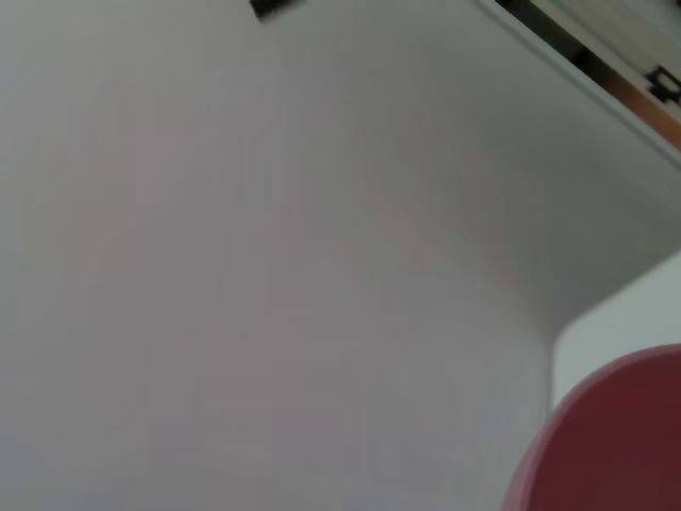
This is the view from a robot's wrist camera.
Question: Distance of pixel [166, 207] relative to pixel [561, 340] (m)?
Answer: 0.40 metres

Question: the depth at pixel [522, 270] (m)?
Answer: 0.73 metres

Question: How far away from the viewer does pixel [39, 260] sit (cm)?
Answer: 42 centimetres

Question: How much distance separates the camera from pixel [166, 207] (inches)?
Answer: 20 inches

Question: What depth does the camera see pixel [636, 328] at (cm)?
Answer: 56 centimetres

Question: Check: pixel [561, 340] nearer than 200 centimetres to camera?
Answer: Yes

